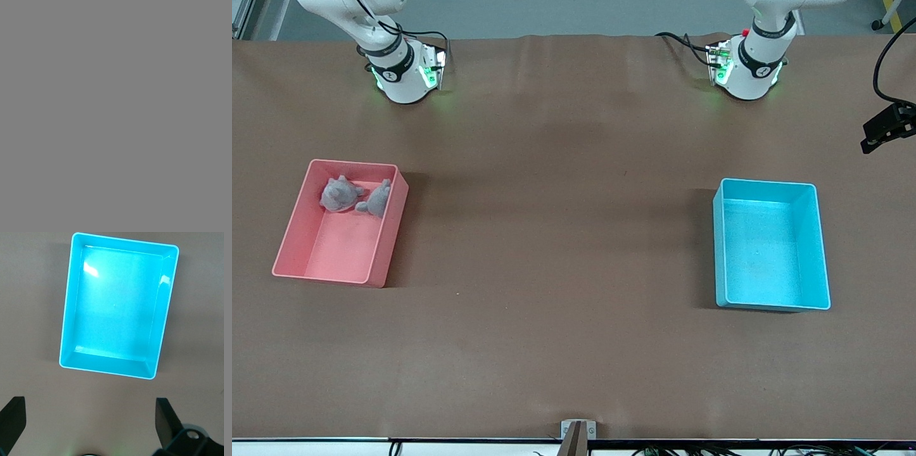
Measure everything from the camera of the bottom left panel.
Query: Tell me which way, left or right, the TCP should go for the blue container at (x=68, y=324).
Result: left
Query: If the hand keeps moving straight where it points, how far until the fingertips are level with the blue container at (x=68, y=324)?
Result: ~406 millimetres
